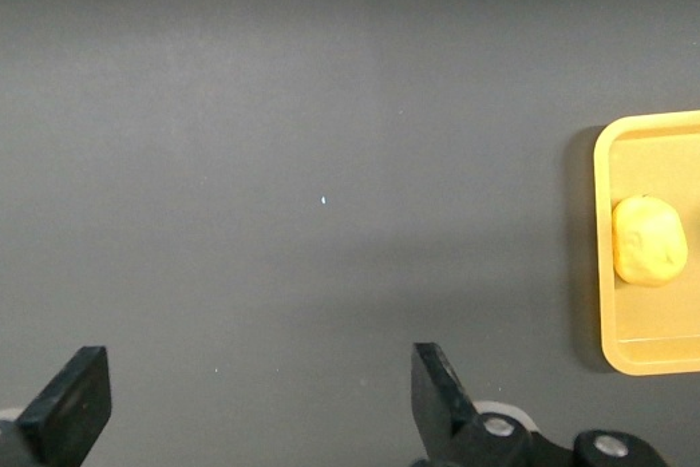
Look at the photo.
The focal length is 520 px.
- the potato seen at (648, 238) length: 9 cm.
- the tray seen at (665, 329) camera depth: 54 cm.
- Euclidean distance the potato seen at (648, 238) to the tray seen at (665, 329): 13 cm.
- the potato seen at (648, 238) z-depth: 49 cm.
